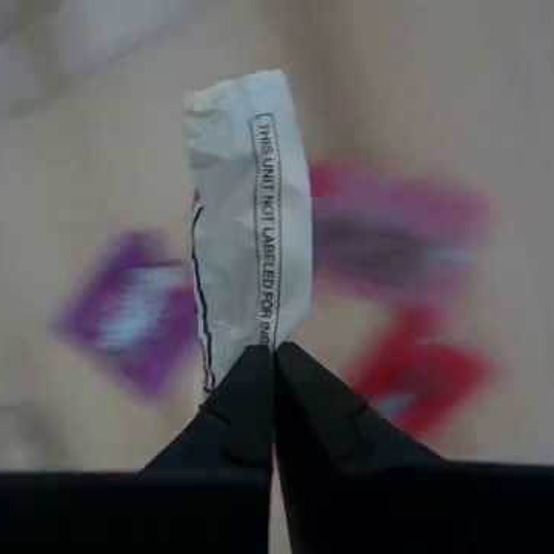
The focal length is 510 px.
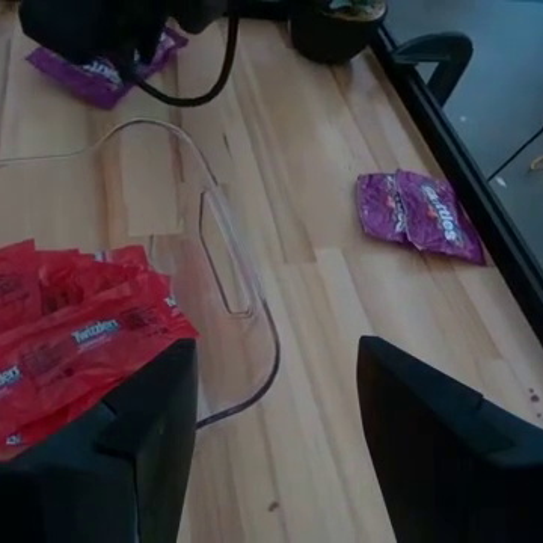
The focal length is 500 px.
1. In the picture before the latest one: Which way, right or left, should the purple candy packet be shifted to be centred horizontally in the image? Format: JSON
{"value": "right"}
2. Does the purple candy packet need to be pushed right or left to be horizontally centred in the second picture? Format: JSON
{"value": "left"}
